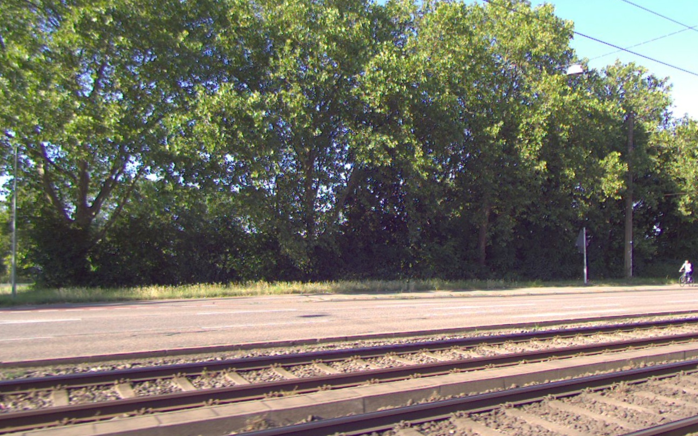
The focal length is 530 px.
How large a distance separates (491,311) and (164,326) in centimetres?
845

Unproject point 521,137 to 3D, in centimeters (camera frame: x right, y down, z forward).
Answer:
(959, -426, 2978)

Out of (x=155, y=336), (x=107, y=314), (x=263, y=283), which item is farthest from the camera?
(x=263, y=283)

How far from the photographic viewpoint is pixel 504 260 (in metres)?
35.7

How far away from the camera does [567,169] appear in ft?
103

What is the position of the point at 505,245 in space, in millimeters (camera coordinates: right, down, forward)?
(10459, 1823, 35608)

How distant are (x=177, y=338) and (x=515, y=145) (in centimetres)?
2831

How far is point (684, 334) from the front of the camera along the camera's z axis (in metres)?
10.1

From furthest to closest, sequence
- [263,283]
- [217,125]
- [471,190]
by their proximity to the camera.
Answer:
1. [471,190]
2. [263,283]
3. [217,125]

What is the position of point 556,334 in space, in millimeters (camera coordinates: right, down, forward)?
(4083, 2200, 10326)

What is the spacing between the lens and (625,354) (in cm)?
771

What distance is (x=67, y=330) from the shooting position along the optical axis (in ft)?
33.9

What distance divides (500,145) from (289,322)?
2637 centimetres

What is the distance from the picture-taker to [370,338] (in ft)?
30.4

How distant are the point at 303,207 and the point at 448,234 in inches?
417

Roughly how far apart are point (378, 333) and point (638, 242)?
35.2 metres

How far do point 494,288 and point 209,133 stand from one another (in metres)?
14.9

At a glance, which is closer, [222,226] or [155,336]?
[155,336]

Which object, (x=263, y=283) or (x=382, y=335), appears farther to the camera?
(x=263, y=283)

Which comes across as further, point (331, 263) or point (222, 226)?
point (331, 263)

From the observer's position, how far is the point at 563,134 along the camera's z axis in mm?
30540

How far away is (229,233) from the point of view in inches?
1121

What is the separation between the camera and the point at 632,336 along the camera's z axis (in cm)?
936
